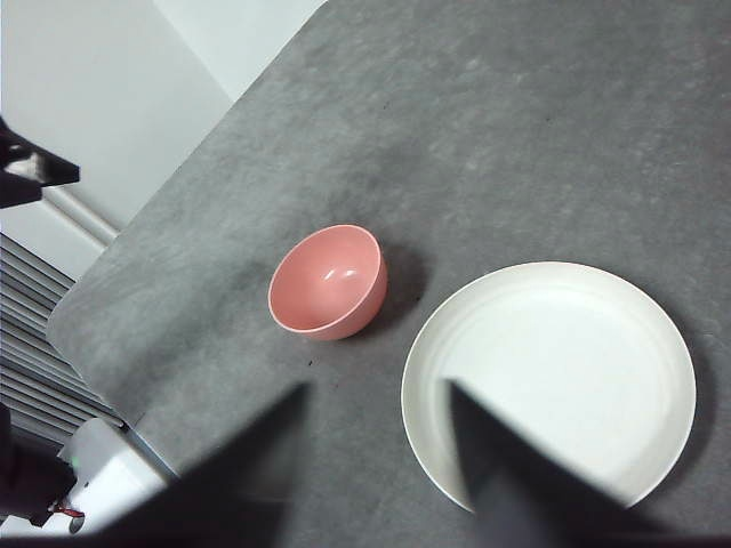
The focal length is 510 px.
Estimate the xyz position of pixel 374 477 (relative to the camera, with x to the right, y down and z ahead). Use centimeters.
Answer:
(0.0, 16.2, 40.6)

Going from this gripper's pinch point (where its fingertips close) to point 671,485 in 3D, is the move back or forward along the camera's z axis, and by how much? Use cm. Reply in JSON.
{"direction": "forward", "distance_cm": 19.8}

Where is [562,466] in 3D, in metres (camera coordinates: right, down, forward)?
(0.127, 0.132, 0.351)

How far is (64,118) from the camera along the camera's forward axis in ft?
4.312

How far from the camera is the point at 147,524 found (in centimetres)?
6.9

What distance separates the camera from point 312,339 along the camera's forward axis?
51.8cm

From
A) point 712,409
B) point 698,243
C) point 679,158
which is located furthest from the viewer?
point 679,158

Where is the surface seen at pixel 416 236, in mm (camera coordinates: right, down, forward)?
(43, -37, 534)

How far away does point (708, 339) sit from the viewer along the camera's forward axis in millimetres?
358

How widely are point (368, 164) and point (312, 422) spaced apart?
0.326 meters

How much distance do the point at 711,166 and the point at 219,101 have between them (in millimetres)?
1359

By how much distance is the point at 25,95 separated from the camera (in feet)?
4.076

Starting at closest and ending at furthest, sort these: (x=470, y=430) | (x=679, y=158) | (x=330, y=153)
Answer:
1. (x=470, y=430)
2. (x=679, y=158)
3. (x=330, y=153)

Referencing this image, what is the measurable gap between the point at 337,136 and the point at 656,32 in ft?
1.278

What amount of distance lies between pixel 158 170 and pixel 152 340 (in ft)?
3.310

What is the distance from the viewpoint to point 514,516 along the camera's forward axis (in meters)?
0.075

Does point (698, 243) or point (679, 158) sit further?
point (679, 158)

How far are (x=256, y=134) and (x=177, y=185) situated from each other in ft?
0.503

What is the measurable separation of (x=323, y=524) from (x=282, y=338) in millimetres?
195

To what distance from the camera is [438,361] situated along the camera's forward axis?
43.0 centimetres

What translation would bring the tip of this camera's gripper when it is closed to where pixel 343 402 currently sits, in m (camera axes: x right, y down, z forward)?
(-0.029, 0.086, 0.335)

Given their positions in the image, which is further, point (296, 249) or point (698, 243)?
point (296, 249)

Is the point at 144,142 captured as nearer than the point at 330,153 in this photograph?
No

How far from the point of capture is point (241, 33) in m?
1.241

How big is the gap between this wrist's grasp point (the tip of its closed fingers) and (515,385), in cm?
29.7

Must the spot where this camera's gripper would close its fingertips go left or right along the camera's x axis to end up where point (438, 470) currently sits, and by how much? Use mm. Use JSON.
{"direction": "right", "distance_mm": 44}

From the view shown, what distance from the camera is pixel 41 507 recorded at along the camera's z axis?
20.48 inches
